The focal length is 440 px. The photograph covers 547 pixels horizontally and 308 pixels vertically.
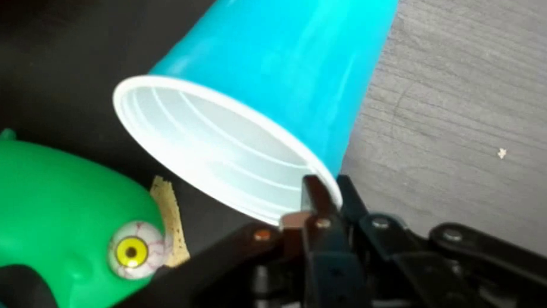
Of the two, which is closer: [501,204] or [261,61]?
[261,61]

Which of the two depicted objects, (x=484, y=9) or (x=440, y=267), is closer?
(x=440, y=267)

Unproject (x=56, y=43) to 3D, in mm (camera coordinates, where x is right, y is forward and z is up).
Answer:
(-124, 244, 64)

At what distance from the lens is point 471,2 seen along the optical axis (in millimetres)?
253

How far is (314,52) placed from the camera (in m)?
0.153

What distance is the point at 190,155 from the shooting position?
196 mm

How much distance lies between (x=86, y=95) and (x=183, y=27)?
0.226 ft

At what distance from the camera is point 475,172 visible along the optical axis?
0.262 m

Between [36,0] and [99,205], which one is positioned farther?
[36,0]

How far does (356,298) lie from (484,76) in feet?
0.685

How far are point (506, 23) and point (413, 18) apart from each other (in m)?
0.052

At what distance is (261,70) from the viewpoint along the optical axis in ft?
0.461

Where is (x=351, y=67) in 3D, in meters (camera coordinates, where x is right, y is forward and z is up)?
(0.029, 0.165, 0.032)

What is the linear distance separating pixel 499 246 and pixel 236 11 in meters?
0.110

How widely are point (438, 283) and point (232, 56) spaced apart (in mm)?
89

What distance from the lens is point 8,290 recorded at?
0.840 feet

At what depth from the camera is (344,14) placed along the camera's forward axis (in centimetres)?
16.6

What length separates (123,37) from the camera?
24.5 centimetres

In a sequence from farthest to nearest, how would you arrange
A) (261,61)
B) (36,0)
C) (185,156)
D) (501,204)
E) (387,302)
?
1. (501,204)
2. (36,0)
3. (185,156)
4. (261,61)
5. (387,302)

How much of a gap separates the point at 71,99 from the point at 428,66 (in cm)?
20.6

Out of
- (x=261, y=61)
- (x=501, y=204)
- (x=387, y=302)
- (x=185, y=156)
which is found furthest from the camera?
(x=501, y=204)

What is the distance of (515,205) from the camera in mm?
265

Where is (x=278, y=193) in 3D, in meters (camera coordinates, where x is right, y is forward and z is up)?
(0.002, 0.194, -0.017)
